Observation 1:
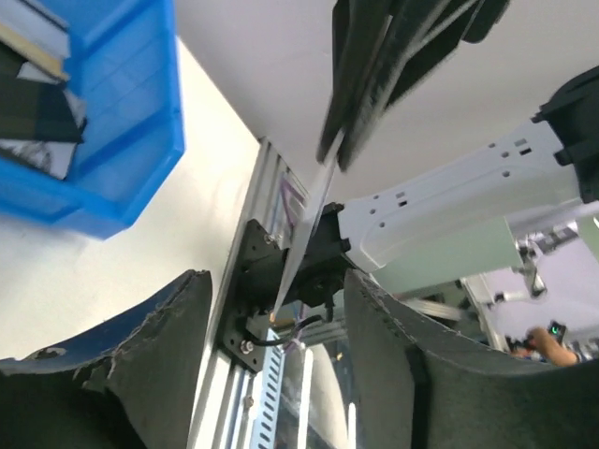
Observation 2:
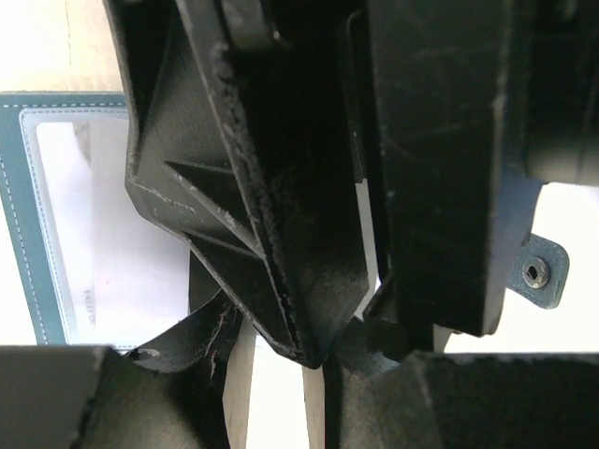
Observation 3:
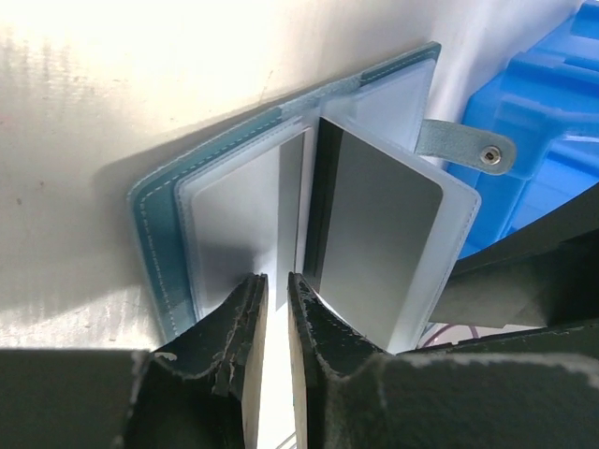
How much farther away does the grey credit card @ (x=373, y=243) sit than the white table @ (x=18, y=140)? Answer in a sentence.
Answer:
Depth difference is 6.1 cm.
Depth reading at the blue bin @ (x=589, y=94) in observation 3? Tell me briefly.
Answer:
25.4 cm, roughly.
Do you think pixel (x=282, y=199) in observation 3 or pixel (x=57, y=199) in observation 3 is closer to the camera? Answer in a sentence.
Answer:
Pixel (x=57, y=199) in observation 3 is closer.
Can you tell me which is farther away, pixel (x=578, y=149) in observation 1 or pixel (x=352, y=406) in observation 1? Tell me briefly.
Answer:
Looks like pixel (x=352, y=406) in observation 1.
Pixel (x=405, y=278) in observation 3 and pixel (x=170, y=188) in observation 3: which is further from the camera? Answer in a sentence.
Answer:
Pixel (x=405, y=278) in observation 3 sits farther back.
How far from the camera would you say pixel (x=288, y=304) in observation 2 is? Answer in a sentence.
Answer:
Its depth is about 7.5 cm.
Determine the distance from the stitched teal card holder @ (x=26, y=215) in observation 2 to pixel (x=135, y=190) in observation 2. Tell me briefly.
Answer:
Just about 6.9 cm.
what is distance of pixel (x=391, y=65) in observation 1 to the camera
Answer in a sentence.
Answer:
I'd estimate 12.0 cm.
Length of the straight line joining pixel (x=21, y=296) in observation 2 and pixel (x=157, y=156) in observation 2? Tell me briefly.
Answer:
Roughly 10.7 cm in a straight line.
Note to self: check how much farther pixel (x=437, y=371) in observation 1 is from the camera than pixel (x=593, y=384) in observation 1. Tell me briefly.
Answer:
Approximately 2.7 cm.
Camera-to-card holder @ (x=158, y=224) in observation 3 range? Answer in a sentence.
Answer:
It's 10.7 cm away.
